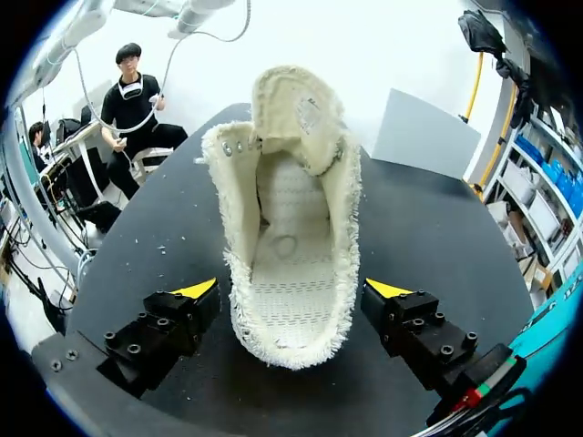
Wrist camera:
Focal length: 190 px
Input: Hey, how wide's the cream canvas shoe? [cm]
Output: 7.6 cm
